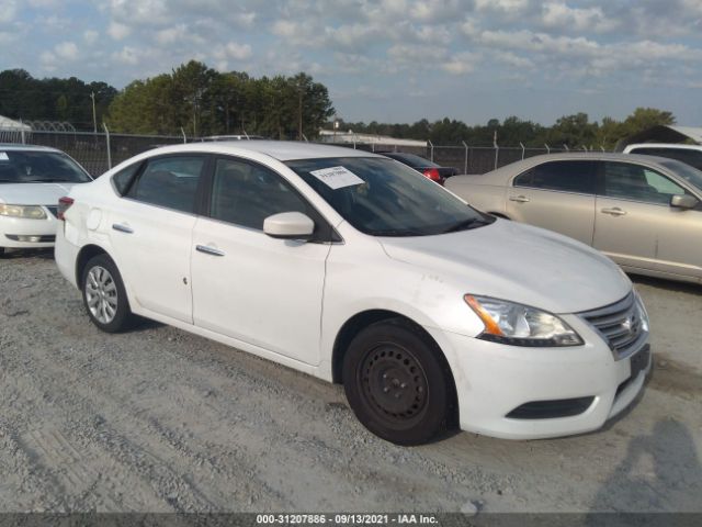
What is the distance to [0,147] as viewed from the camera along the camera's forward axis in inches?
357

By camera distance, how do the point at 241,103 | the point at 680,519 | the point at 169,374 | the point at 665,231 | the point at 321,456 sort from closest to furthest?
the point at 680,519, the point at 321,456, the point at 169,374, the point at 665,231, the point at 241,103

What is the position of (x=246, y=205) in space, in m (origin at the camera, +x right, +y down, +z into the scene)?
(-0.70, -0.38, 4.25)

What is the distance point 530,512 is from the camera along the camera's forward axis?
2.93m

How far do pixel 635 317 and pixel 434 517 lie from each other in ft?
5.38

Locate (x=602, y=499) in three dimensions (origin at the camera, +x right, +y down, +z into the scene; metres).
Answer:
(1.20, 1.12, 3.04)

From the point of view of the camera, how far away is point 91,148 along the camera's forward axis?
1831 centimetres

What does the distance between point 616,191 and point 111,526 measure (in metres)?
6.40

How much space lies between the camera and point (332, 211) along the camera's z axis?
382 cm

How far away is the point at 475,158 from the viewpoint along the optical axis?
1032 inches

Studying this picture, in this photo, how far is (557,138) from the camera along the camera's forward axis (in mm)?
54375

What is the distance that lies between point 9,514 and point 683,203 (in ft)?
21.3

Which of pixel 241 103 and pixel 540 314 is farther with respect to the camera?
pixel 241 103

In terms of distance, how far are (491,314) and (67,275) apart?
395 centimetres

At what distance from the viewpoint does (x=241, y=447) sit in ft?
11.4

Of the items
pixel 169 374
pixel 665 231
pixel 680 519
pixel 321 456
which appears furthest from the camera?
pixel 665 231

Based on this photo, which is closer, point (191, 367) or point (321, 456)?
point (321, 456)

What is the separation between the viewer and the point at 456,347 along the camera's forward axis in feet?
10.4

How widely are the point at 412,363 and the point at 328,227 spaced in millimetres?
972

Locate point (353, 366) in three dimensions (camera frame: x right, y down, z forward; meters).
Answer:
(0.02, 0.57, 3.56)

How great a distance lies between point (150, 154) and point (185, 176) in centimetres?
59

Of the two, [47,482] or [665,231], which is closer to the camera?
[47,482]

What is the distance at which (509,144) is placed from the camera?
50594mm
